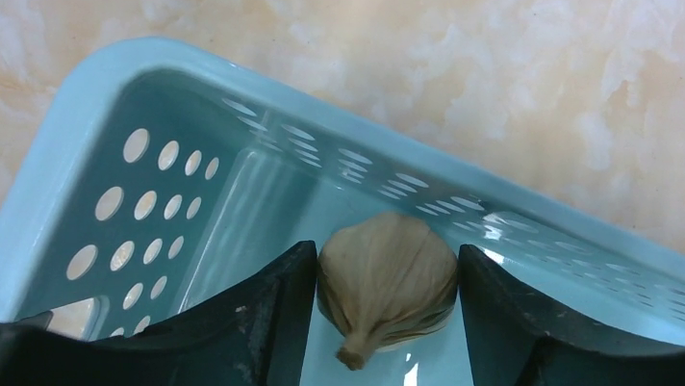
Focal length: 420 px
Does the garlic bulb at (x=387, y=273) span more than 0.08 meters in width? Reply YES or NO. NO.
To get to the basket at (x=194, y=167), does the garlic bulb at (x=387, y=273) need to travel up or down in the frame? up
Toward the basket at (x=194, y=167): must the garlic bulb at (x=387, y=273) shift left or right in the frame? left
